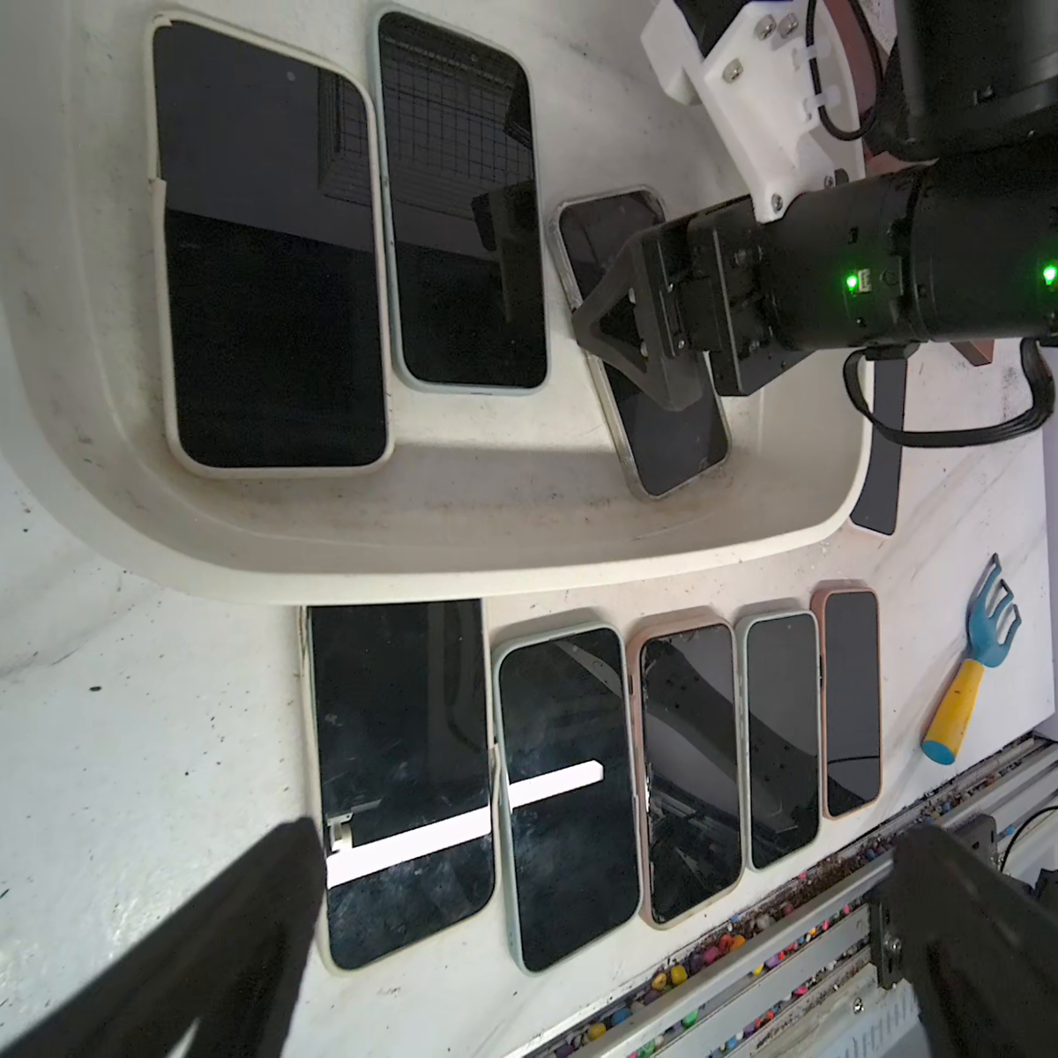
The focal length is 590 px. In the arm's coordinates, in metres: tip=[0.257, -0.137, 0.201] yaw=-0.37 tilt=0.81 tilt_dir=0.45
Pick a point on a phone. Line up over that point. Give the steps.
Phone: pixel (562, 696)
Where the gripper would land: (359, 689)
Gap right in the image ≈ 0.094 m
Gap up in the image ≈ -0.014 m
Image right, in the arm's axes = (cos(yaw), sin(yaw)) = (cos(-0.37), sin(-0.37)) = (0.932, -0.362)
Image up, in the arm's axes = (-sin(yaw), cos(yaw)) = (0.362, 0.932)
Move = gap right · image right + gap up · image up = 0.094 · (0.932, -0.362) + (-0.014) · (0.362, 0.932) = (0.083, -0.047) m
New position = tip + move = (0.257, -0.137) + (0.083, -0.047) = (0.340, -0.184) m
Distance to move = √(0.083² + (-0.047)²) = 0.095 m
Lined up to begin with (within 0.02 m)? 0.095 ≥ 0.02, so no
